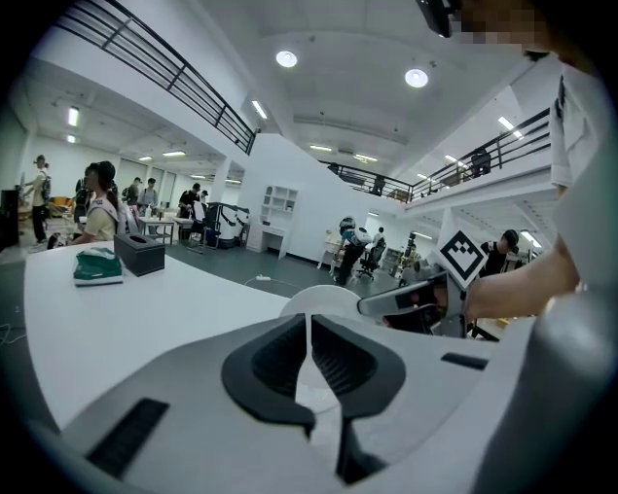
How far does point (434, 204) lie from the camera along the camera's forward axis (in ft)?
10.85

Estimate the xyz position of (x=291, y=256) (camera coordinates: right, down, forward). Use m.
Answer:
(-0.503, 0.266, 4.171)

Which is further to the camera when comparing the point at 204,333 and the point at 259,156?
the point at 259,156

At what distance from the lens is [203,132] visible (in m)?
2.29

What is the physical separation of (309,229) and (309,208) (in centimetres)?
56.8

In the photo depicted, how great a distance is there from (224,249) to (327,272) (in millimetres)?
2582

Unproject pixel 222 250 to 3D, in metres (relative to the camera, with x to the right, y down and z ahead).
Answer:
(-1.986, 0.086, 3.075)

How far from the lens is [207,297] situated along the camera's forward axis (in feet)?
1.27

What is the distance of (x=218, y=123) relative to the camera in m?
2.55

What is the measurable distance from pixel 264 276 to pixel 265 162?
3470 millimetres

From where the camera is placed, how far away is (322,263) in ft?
13.29

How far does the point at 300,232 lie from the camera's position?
4061 mm

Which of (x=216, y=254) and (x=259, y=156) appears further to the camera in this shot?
(x=259, y=156)

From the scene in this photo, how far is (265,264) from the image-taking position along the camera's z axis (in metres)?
3.08

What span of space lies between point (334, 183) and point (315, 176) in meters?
0.55

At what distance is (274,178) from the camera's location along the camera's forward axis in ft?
13.00

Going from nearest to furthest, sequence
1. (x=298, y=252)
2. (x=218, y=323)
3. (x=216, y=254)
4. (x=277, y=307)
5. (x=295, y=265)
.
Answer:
(x=218, y=323)
(x=277, y=307)
(x=216, y=254)
(x=295, y=265)
(x=298, y=252)

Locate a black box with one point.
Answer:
(145, 254)
